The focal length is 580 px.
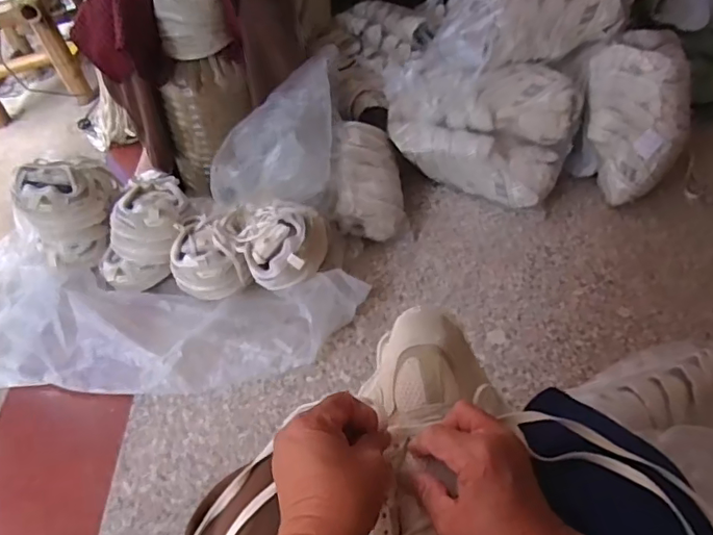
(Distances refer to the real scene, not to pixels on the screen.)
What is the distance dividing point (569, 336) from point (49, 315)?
0.917m

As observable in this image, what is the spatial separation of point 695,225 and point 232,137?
95.7 centimetres

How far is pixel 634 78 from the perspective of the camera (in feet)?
3.731

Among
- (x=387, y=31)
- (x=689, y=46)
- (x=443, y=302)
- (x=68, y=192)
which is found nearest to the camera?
(x=68, y=192)

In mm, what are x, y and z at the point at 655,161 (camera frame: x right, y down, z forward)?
(609, -215, 1176)

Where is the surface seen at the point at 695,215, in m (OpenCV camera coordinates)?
(0.721, -0.109, 1.226)

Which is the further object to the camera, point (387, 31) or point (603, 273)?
point (387, 31)

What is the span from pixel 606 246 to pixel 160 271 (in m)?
0.878

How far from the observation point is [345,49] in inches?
53.90

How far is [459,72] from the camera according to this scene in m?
1.202

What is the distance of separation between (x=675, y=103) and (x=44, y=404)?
127.3 cm

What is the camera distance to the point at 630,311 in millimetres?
1076

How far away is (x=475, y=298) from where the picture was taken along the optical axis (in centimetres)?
109.6

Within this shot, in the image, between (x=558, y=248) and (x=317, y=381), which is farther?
(x=558, y=248)

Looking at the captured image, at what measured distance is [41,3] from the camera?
1.415 meters

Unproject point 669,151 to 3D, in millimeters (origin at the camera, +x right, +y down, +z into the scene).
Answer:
(638, -236, 1175)

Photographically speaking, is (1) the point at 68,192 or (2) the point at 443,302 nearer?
(1) the point at 68,192

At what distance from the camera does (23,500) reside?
2.839 feet

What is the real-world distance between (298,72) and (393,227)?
1.137 ft

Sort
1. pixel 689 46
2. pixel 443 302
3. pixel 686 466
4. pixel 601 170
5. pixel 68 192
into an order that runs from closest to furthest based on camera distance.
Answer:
pixel 686 466 < pixel 68 192 < pixel 443 302 < pixel 601 170 < pixel 689 46

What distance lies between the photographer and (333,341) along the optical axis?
3.380ft

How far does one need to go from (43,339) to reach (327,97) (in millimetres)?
644

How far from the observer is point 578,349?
102.0cm
